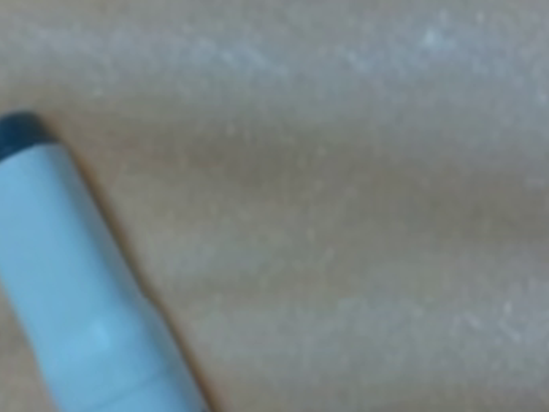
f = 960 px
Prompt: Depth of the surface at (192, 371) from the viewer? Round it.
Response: About 13 cm from the camera.

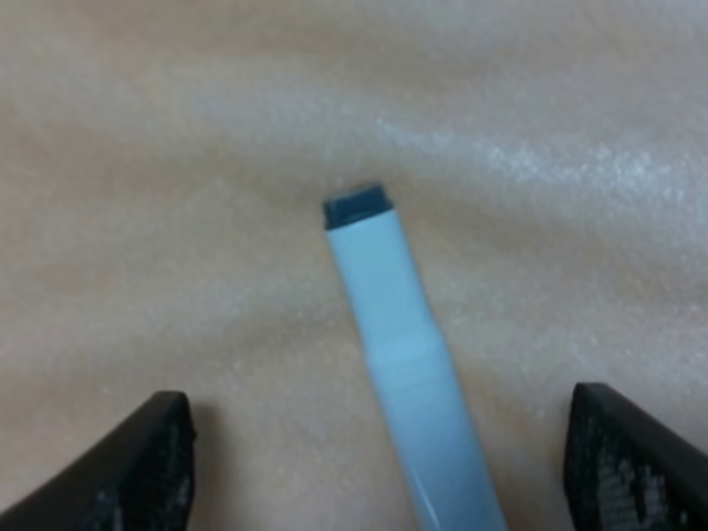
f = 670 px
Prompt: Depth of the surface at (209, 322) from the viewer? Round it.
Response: About 13 cm from the camera.

